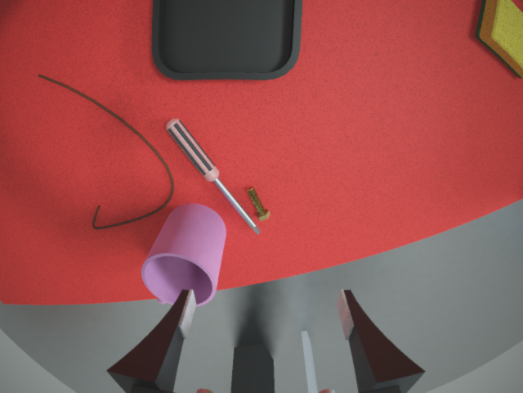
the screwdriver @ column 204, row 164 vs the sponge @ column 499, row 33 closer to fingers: the screwdriver
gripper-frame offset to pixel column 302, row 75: 1.2 inches right, then 4.1 inches up, then 5.7 inches forward
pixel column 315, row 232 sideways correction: 2.2 inches right
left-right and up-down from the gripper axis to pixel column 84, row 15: 6.9 inches left, then 7.2 inches up
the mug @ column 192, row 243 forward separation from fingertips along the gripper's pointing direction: 3.4 inches
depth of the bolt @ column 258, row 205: 10.0 inches
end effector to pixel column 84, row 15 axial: 5.3 inches
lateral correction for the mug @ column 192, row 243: 2.4 inches left
